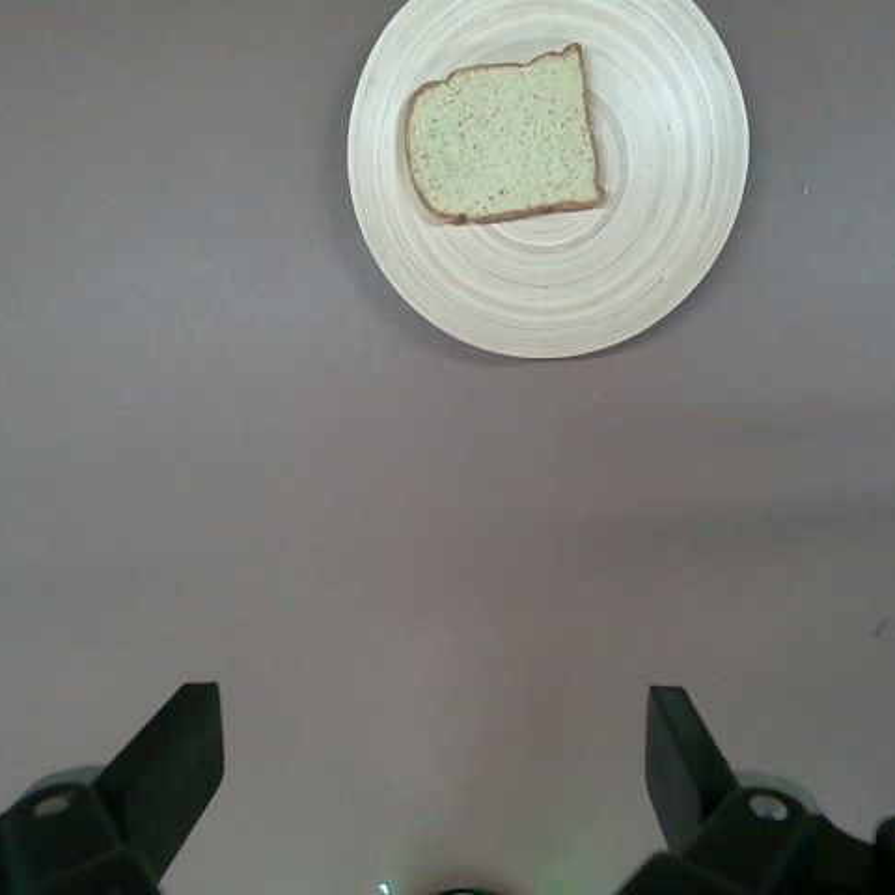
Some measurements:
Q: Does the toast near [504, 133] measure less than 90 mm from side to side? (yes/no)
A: no
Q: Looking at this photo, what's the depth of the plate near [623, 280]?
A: Depth: 572 mm.
